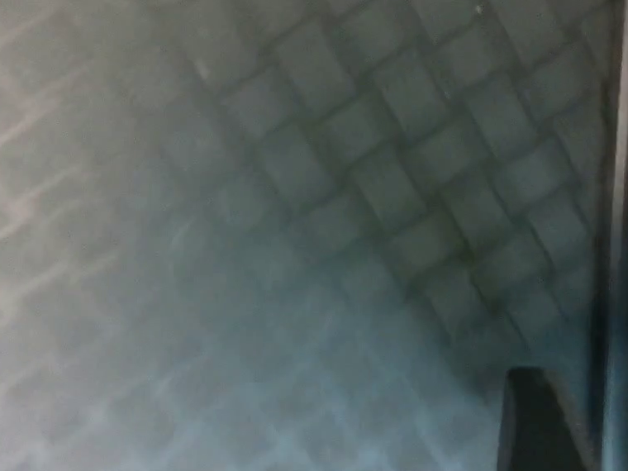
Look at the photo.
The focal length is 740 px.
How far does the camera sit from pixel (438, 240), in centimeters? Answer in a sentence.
From the lens, pixel (438, 240) is about 11.6 centimeters away.
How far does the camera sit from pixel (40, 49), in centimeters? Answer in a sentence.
From the lens, pixel (40, 49) is about 10.6 centimeters away.
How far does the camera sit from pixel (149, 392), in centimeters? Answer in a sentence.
From the lens, pixel (149, 392) is about 11.9 centimeters away.
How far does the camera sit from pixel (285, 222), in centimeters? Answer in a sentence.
From the lens, pixel (285, 222) is about 11.4 centimeters away.
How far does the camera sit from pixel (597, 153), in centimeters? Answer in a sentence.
From the lens, pixel (597, 153) is about 11.8 centimeters away.
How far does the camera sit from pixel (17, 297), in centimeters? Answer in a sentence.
From the lens, pixel (17, 297) is about 11.5 centimeters away.
